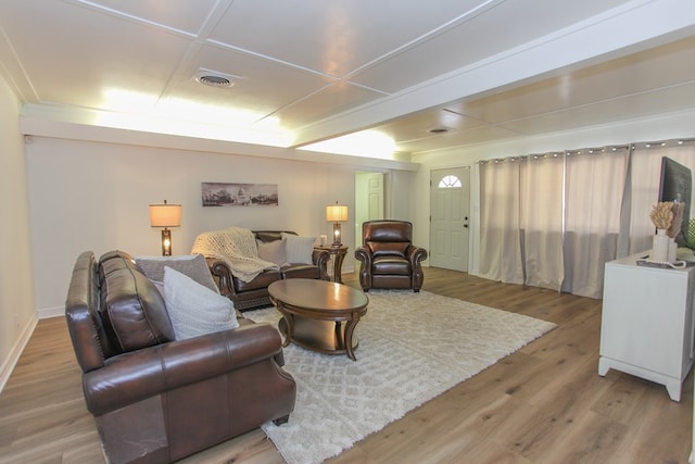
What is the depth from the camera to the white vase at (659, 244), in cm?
243.0
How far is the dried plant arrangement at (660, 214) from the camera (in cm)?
244.1
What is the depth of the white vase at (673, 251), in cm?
243.4
